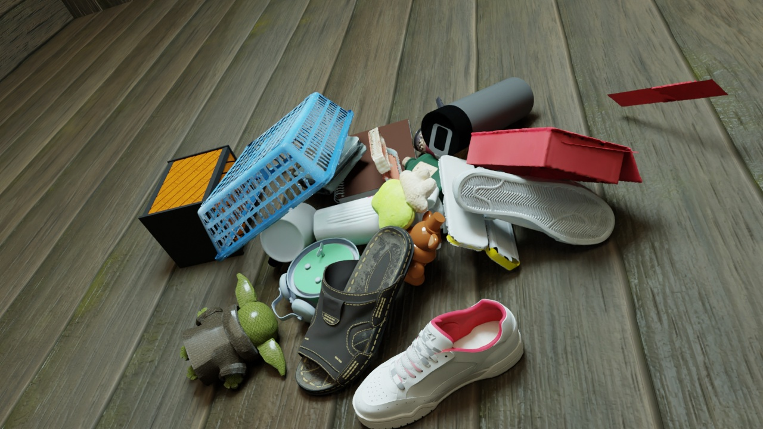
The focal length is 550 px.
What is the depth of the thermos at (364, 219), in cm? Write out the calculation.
Edges: (313, 233), (440, 201)
Actual span across the line of sight ~ 22.1 cm
Span in pixels = sqrt((440 - 313)**2 + (233 - 201)**2) = 131 px
Distance from the camera = focal length * actual span / span in pixels = 550 * 22.1 / 131 = 92.8 cm
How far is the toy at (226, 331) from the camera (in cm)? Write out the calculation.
Edges: (237, 274), (237, 388)
Actual span across the line of sight ~ 17.5 cm
Span in pixels = 388 - 274 = 114 px
Distance from the camera = focal length * actual span / span in pixels = 550 * 17.5 / 114 = 84.4 cm
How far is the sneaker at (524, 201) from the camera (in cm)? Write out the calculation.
Edges: (456, 178), (613, 229)
Actual span across the line of sight ~ 24.4 cm
Span in pixels = sqrt((613 - 456)**2 + (229 - 178)**2) = 165 px
Distance from the camera = focal length * actual span / span in pixels = 550 * 24.4 / 165 = 81.3 cm
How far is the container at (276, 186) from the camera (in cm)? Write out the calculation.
Edges: (205, 231), (351, 111)
Actual span across the line of sight ~ 34.5 cm
Span in pixels = sqrt((351 - 205)**2 + (231 - 111)**2) = 189 px
Distance from the camera = focal length * actual span / span in pixels = 550 * 34.5 / 189 = 100.4 cm
